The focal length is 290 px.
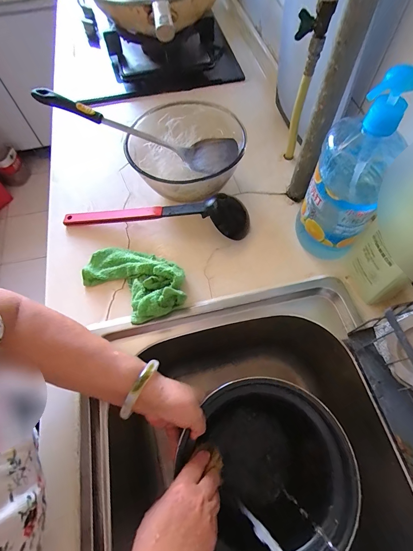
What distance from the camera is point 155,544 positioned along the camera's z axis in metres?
0.291

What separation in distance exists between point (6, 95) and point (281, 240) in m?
1.188

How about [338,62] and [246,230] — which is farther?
[246,230]

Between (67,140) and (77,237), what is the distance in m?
0.195

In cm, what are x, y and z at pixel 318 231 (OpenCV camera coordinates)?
(17.3, -6.9, 44.2)

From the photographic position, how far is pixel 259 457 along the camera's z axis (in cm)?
50.3

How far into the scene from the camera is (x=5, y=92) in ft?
3.323

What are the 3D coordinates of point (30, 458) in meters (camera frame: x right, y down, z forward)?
(-0.161, 0.167, 0.260)

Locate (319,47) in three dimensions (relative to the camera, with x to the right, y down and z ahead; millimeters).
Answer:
(165, -334, 418)

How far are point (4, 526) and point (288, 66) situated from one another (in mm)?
757

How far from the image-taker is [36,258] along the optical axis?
1.384 meters

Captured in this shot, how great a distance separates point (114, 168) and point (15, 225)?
3.456 feet

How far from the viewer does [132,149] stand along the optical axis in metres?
0.573

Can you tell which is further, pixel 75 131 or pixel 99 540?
pixel 75 131

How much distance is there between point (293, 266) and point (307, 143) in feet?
0.654

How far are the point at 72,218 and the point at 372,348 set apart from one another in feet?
1.720

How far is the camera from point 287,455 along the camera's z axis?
1.610 ft

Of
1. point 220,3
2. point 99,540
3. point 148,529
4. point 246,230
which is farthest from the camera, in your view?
point 220,3

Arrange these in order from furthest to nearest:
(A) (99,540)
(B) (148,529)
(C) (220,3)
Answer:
(C) (220,3)
(A) (99,540)
(B) (148,529)

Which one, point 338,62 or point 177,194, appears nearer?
point 338,62

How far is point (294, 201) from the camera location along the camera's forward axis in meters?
0.550

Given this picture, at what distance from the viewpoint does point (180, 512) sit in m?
0.308

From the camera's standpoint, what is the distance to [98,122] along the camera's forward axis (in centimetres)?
47.1
